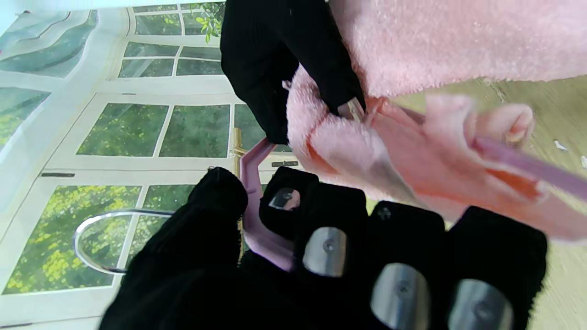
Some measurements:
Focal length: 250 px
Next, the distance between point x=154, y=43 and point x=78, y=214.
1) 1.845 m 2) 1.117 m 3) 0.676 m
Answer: 3
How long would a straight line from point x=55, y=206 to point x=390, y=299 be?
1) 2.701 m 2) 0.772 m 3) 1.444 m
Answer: 2
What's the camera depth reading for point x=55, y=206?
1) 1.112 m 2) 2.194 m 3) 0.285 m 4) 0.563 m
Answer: 4
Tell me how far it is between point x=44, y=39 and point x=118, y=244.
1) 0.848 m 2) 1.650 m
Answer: 1
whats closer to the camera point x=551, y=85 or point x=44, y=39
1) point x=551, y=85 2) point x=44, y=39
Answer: 1
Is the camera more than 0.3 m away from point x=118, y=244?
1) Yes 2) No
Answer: 1
